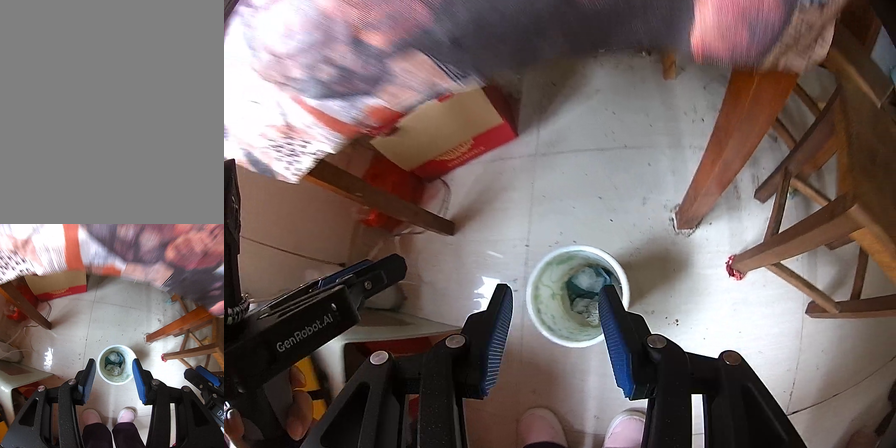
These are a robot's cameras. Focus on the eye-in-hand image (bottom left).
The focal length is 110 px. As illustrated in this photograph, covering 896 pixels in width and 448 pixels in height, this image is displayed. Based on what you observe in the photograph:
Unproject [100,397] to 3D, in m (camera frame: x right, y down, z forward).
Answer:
(-0.069, 0.369, 0.563)

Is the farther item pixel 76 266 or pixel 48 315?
pixel 48 315

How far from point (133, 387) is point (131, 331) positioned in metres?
0.368

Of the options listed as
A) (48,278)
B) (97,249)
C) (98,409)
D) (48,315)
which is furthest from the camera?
(48,315)

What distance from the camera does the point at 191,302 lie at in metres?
0.847

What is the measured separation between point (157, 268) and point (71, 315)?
62.7cm

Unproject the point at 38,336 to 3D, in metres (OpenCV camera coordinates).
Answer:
(-0.478, 0.006, 0.577)

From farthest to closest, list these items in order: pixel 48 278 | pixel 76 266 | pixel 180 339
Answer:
pixel 180 339 > pixel 48 278 > pixel 76 266

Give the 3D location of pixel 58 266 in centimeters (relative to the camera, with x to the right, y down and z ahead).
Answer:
(-8.1, -10.5, 12.0)

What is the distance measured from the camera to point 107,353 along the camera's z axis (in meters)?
0.554

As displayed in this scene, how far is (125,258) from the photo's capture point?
0.108 metres

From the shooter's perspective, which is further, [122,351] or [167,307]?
[167,307]

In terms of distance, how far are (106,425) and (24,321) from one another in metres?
0.912

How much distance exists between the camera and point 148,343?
69.2 centimetres

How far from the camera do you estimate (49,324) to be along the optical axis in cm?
57.6

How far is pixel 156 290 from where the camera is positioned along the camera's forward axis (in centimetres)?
82.1

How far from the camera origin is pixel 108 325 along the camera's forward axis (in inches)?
26.54

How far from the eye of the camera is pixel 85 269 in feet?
0.437

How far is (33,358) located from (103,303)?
60.5cm

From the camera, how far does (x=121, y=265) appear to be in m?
0.120

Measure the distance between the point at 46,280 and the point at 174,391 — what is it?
2.215 ft

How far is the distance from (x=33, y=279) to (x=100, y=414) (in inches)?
35.00

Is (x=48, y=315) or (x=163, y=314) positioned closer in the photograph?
(x=48, y=315)
